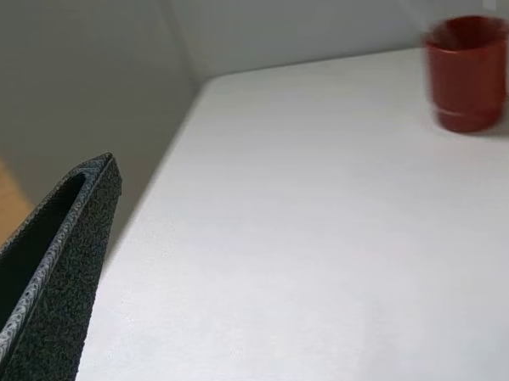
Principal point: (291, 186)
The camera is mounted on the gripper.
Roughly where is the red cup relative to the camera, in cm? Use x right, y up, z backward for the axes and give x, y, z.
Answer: (14.6, 11.1, -48.2)
